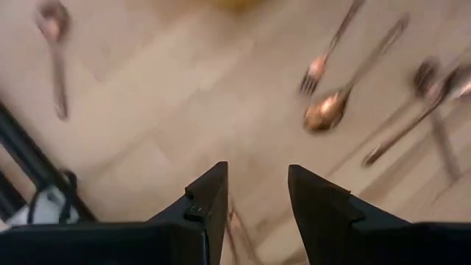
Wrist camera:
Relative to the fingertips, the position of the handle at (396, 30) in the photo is higher.
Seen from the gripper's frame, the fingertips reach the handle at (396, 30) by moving 20.0 centimeters right, 7.9 centimeters up and 24.6 centimeters forward.
